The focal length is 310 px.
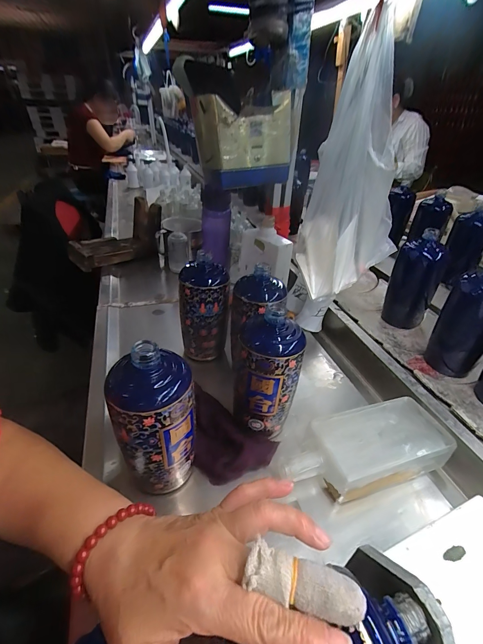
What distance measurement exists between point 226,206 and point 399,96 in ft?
5.782

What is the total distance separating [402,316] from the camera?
0.649 metres

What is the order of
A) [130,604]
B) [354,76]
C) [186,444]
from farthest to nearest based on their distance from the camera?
[354,76]
[186,444]
[130,604]

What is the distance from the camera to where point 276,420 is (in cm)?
41.1

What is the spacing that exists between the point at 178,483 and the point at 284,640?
0.728 feet

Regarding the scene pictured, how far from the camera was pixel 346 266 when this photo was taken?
50.2 cm

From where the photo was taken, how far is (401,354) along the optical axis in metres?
0.565

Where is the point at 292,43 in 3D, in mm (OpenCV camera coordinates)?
(84, -460, 520)

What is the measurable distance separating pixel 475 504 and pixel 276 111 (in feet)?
1.995

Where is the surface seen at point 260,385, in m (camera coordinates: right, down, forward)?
(0.022, 0.075, 0.371)

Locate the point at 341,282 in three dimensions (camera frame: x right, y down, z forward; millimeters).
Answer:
(163, -64, 511)

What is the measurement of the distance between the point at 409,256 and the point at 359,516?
1.488 feet

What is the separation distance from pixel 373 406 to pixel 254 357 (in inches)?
8.22

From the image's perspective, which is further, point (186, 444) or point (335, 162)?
point (335, 162)

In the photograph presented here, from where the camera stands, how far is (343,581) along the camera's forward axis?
179 mm

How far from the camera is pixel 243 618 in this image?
163 millimetres

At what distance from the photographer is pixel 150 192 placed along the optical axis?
1286 mm

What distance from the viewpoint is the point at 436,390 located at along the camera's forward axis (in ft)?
1.621

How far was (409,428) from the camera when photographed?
0.413 meters

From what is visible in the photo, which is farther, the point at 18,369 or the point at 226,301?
the point at 18,369

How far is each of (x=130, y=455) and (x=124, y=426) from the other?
0.047 m

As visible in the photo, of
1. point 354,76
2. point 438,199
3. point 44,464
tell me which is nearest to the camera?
point 44,464
